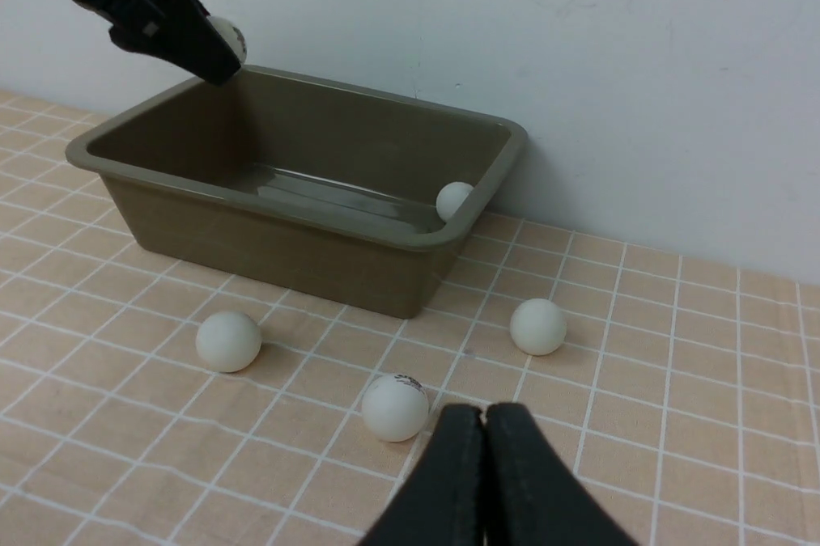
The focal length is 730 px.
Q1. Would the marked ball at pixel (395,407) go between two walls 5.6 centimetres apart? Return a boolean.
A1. True

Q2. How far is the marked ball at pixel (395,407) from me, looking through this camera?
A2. Approximately 42.5 centimetres

